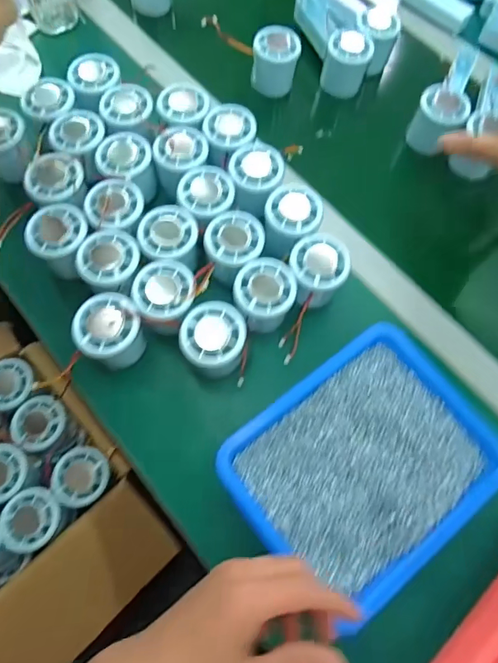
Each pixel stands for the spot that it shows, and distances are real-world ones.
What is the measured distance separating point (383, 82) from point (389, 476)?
0.553 meters

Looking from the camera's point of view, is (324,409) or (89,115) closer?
(324,409)

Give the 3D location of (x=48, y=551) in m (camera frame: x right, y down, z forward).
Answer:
(-0.202, 0.220, 0.443)

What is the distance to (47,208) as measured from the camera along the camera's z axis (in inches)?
16.20

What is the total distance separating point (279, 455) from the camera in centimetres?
39.7

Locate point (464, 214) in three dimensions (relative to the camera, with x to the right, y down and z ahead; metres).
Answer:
(0.297, -0.162, 0.591)

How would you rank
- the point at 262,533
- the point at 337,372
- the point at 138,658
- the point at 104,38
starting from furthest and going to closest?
the point at 104,38 → the point at 337,372 → the point at 262,533 → the point at 138,658

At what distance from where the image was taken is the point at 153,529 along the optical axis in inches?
19.04

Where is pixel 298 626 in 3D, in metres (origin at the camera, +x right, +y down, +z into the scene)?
(0.035, 0.209, 0.316)

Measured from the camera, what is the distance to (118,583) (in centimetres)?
46.5

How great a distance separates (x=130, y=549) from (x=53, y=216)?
0.356m

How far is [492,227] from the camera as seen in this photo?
0.570 meters

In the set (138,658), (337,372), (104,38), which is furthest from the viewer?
(104,38)

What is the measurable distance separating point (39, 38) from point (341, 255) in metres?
0.497

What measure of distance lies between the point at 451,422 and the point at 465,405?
20 mm

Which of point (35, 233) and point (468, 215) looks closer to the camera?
point (35, 233)

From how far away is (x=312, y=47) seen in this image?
1.949ft

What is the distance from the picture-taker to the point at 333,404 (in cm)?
41.0

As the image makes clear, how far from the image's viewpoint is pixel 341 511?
38.2 cm

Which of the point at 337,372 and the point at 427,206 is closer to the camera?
the point at 337,372

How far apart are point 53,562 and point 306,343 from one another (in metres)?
0.339

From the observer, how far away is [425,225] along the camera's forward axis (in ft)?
2.067

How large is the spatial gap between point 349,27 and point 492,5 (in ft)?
0.777
